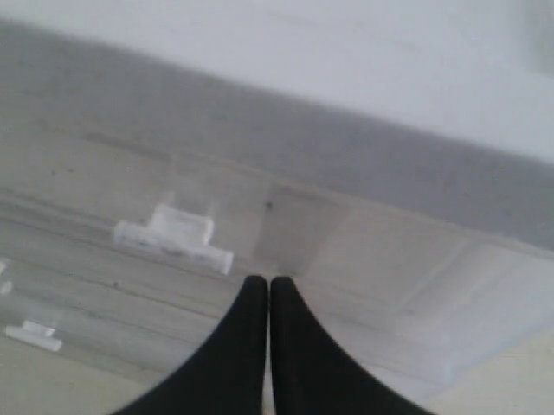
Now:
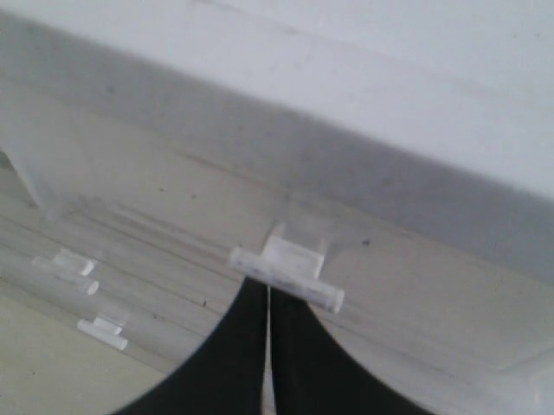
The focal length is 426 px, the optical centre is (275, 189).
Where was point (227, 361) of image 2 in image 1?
on the gripper
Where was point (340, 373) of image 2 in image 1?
on the gripper
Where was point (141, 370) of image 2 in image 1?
[83, 373]
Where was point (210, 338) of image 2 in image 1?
on the gripper
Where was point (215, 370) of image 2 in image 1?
on the gripper
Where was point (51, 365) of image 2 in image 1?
out of view
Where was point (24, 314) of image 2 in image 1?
out of view
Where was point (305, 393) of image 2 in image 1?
on the gripper
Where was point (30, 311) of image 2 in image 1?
out of view
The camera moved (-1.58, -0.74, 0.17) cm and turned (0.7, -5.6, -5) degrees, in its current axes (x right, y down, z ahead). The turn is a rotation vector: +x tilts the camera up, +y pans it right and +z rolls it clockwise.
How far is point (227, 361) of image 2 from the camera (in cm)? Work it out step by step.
Match in image 1: it moves with the camera, so can't triangulate
Estimated depth ~ 7.4 cm
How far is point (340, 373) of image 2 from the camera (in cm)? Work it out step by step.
Match in image 1: it moves with the camera, so can't triangulate
Estimated depth ~ 7.1 cm
